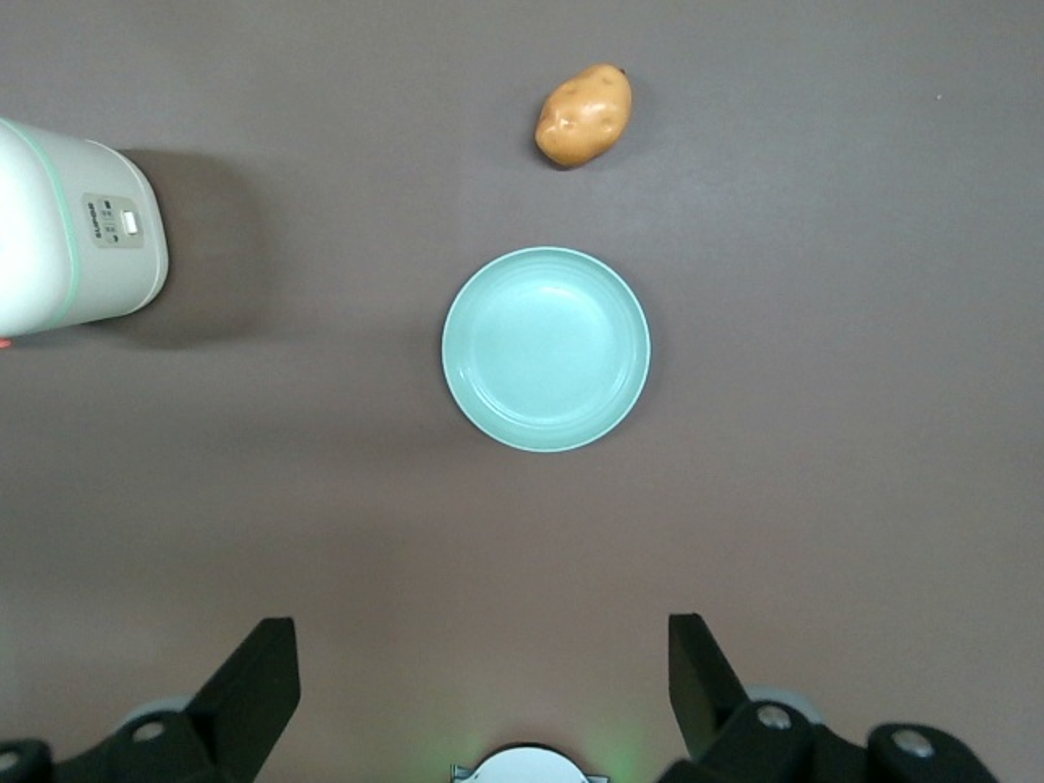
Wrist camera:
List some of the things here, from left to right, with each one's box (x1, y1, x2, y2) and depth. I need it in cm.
white round device: [0, 119, 168, 338]; 47.9 cm
turquoise plate: [442, 246, 651, 452]; 61.2 cm
brown potato: [535, 64, 631, 168]; 53.0 cm

